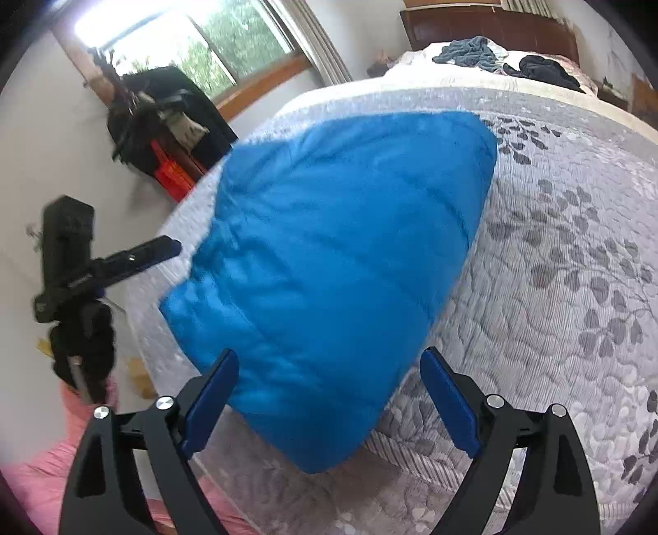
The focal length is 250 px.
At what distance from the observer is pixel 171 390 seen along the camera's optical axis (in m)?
0.285

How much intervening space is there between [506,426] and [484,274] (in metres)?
0.167

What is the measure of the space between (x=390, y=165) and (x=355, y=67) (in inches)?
104.66

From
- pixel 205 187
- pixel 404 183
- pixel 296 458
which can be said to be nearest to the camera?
pixel 296 458

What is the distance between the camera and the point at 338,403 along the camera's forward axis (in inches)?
4.95

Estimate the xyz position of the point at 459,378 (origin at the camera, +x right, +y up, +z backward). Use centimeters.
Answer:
(5.0, -3.7, -8.2)

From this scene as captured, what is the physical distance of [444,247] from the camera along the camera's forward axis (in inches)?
5.97

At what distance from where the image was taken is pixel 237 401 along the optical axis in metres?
0.134

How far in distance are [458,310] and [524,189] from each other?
16.8 centimetres

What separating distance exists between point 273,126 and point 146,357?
2.223ft

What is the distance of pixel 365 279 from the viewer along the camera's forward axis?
0.457 ft

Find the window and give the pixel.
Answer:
(198, 54)

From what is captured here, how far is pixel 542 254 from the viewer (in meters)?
0.167

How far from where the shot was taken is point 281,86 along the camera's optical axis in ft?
4.793

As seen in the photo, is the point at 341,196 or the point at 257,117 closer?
the point at 341,196

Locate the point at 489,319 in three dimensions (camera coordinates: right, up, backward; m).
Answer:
(0.127, -0.029, -0.169)

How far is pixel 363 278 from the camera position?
139mm

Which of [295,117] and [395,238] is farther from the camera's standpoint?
[295,117]
